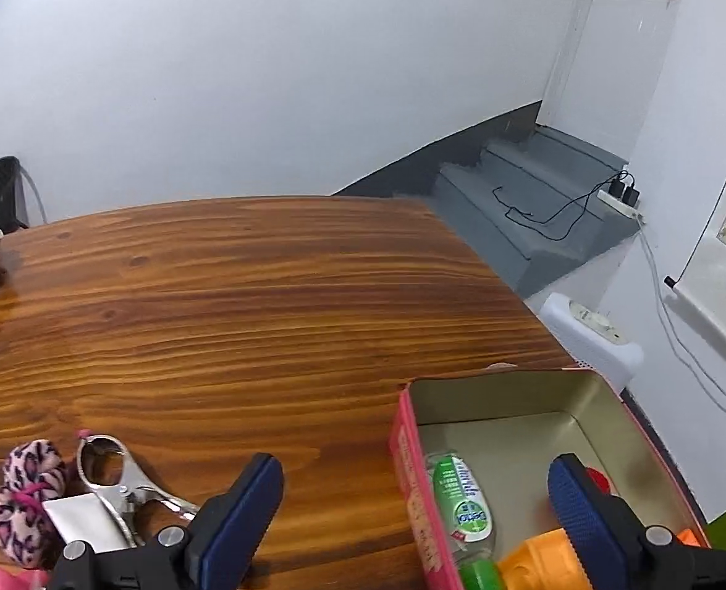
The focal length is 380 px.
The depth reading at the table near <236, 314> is fourteen inches.
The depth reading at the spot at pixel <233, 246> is nineteen inches.
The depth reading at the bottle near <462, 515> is seven inches.
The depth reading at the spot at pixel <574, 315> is twenty-five inches.
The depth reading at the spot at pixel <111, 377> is eleven inches.
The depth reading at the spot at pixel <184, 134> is fifty-nine inches.
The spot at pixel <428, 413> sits ten inches from the camera.
